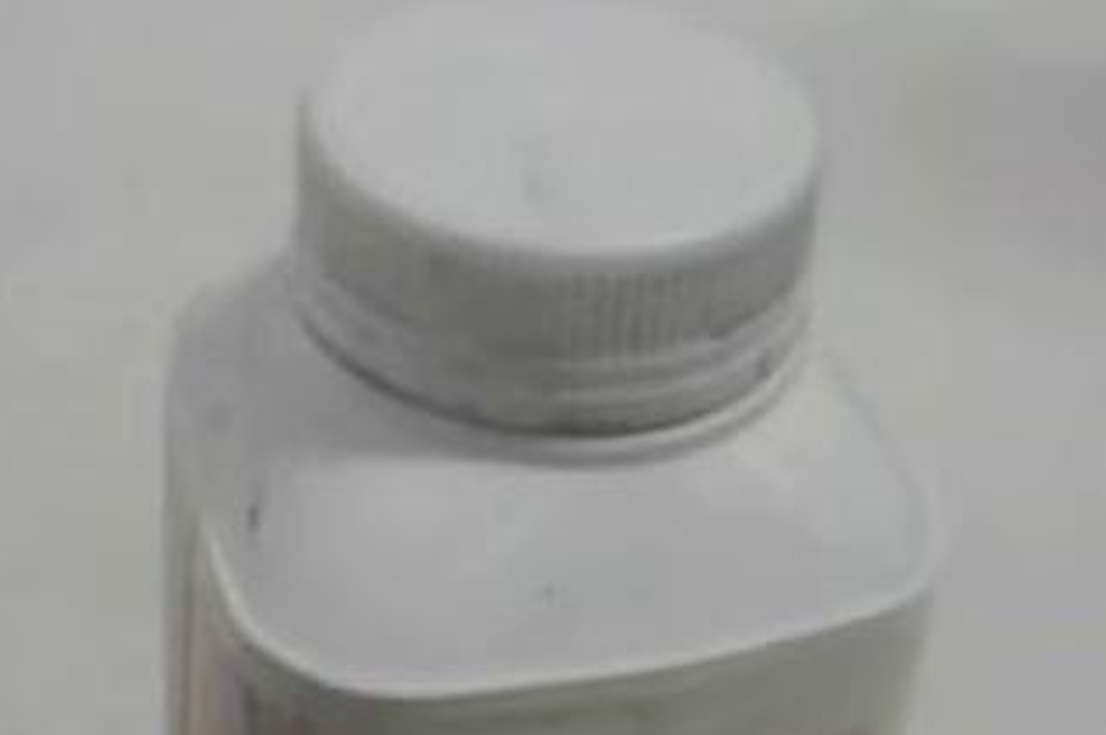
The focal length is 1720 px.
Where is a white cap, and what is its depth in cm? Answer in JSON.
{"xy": [554, 232], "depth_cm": 11.9}
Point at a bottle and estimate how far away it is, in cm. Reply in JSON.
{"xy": [554, 561], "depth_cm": 12.5}
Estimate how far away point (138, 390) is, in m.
0.299
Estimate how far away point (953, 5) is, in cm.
48.2
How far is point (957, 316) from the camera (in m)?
0.347
